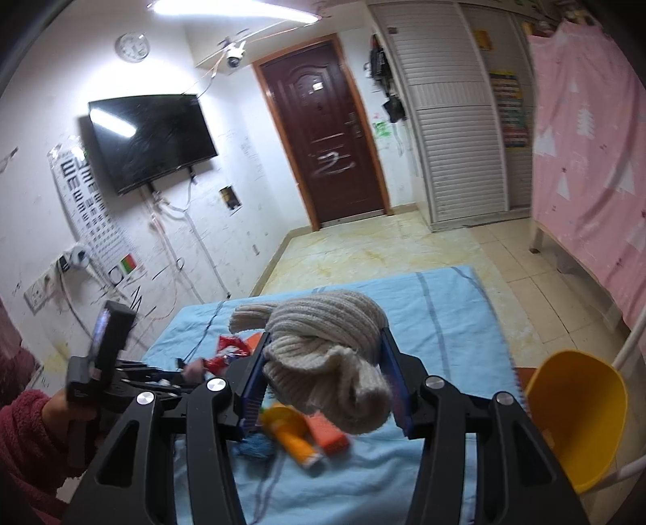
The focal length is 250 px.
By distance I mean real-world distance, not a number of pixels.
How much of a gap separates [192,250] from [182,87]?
4.090 ft

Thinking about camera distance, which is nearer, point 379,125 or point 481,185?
point 481,185

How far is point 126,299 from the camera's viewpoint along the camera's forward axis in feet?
2.792

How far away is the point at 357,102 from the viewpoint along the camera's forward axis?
6.338 feet

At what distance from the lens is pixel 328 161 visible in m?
2.364

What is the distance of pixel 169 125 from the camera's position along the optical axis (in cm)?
107.9

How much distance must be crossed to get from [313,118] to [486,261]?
2040 mm

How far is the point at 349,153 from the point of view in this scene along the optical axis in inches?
89.95

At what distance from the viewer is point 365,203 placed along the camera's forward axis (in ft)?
8.401

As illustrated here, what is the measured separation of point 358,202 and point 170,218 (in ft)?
6.298

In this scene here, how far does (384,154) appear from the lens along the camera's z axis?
2.205 meters

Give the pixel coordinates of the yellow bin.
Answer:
[578, 412]

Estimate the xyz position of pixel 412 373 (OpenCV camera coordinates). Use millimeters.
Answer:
(32, 36, 81)

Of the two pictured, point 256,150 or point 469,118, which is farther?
point 256,150

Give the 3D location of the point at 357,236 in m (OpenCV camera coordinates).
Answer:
(0.313, -0.369, 2.337)

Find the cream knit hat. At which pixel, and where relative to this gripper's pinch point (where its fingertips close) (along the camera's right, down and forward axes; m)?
(323,363), offset (-0.002, -0.003, -0.039)

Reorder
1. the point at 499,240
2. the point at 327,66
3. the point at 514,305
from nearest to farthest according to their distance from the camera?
the point at 514,305 → the point at 499,240 → the point at 327,66

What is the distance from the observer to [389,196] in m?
2.463
